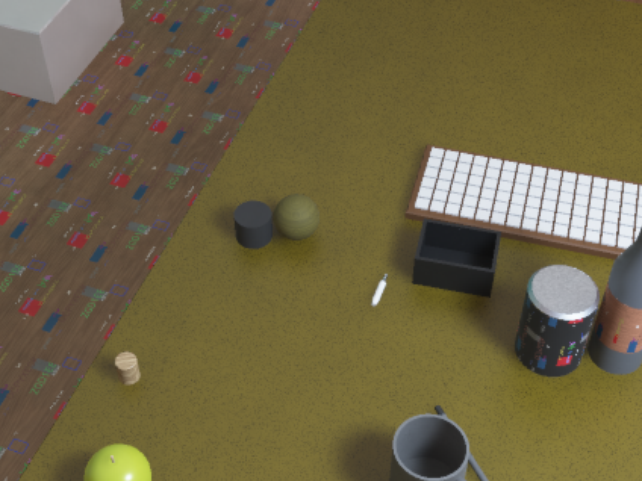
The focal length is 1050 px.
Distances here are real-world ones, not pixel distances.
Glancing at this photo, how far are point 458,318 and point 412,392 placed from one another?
0.383 ft

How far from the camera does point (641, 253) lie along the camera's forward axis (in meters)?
1.035

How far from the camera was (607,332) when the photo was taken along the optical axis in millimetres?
1116

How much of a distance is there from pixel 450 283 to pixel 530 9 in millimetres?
582

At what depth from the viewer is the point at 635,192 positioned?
4.321 ft

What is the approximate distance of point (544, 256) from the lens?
126.9 cm

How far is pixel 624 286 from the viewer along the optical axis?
1058 mm

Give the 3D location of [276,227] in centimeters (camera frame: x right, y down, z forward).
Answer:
(-5.4, -1.6, 126.6)

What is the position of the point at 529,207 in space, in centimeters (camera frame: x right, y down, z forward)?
(25.8, -4.0, 130.0)

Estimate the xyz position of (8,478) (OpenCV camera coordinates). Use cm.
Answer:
(-55.8, 42.5, 186.3)

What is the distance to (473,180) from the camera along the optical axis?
4.369 ft

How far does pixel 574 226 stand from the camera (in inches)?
50.38

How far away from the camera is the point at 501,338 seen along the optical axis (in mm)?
1187

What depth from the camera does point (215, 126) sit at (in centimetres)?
249.2

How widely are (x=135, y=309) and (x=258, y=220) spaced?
0.591ft
